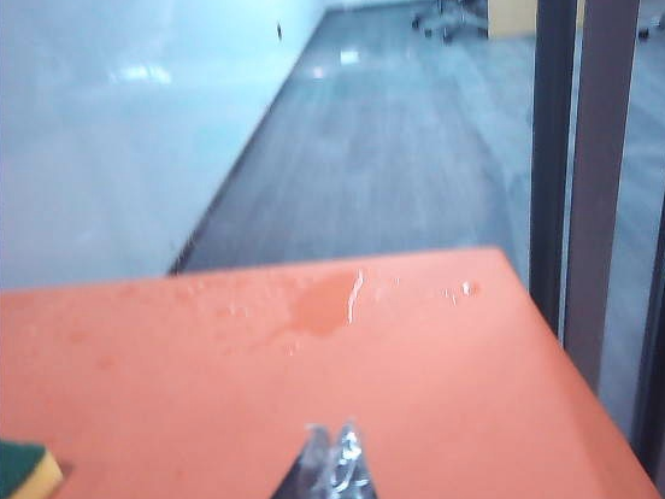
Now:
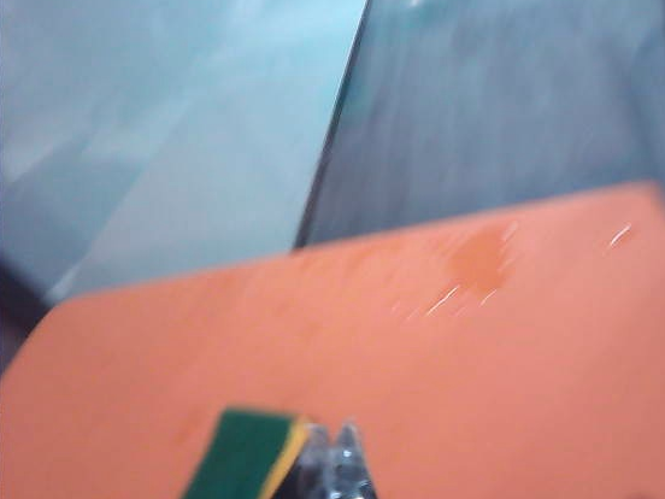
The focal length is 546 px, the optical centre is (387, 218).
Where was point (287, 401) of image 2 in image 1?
[53, 439]
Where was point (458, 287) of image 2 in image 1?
[294, 326]
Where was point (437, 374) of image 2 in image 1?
[250, 412]
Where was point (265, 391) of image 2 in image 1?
[29, 426]
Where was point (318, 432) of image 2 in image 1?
[82, 472]
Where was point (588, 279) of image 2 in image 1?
[429, 325]
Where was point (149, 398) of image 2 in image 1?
out of view
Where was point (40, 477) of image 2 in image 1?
out of view
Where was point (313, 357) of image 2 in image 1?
[103, 391]
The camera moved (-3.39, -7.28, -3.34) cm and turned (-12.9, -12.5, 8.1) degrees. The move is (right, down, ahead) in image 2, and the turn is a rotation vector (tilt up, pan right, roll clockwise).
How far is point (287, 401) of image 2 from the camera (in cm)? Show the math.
Match in image 1: (53, 439)
Lens distortion: small
Corrected for the turn = (53, 439) rotated by (12.9, 12.5, -8.1) degrees = (235, 322)
Disparity in y = 322 - 401 = -79 px
Pixels from centre = 322 - 218 = 104 px
Depth = (focal length * move down - pixels from centre * move ahead) / disparity = (546 * (-7.28) - 104 * (-3.34)) / (-79) = (-3974.88 - (-347.36)) / (-79) = -3627.52 / (-79) = 45.9 cm
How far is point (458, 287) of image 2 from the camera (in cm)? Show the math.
Match in image 1: (294, 326)
Lens distortion: small
Corrected for the turn = (294, 326) rotated by (12.9, 12.5, -8.1) degrees = (422, 204)
Disparity in y = 204 - 287 = -83 px
Pixels from centre = 204 - 218 = -14 px
Depth = (focal length * move down - pixels from centre * move ahead) / disparity = (546 * (-7.28) - (-14) * (-3.34)) / (-83) = (-3974.88 - 46.76) / (-83) = -4021.64 / (-83) = 48.5 cm
